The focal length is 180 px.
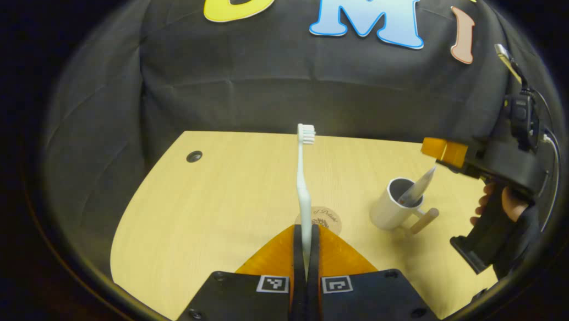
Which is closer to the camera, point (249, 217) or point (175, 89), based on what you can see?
point (249, 217)

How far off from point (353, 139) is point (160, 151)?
113.7 cm

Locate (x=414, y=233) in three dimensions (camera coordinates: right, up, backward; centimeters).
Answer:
(29.5, -20.3, -29.0)

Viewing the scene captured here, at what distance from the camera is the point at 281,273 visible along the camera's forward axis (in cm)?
7.7

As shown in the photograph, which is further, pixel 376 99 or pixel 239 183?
pixel 376 99

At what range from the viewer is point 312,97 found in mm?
624

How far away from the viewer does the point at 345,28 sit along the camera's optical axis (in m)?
0.41

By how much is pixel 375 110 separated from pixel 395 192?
1.411 feet

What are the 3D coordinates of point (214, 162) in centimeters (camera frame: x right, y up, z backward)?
(-22.5, -0.9, -53.2)

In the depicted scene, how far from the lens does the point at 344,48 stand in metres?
0.47

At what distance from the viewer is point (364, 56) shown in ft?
1.53

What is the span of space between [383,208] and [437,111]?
0.62m

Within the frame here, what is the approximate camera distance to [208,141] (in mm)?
628

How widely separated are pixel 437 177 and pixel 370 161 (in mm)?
281

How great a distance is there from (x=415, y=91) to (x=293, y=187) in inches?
24.37

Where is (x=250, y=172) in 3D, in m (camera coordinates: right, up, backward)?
(-0.100, -0.041, -0.499)

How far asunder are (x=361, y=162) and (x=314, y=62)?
0.43m

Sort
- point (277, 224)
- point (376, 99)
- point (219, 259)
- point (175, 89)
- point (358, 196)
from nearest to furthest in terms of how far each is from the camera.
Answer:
point (219, 259) → point (277, 224) → point (358, 196) → point (376, 99) → point (175, 89)

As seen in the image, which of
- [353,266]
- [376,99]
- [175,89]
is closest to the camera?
[353,266]

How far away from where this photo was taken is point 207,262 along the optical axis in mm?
284

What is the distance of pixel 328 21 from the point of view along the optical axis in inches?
15.98

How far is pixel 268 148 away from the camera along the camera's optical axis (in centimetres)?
59.0
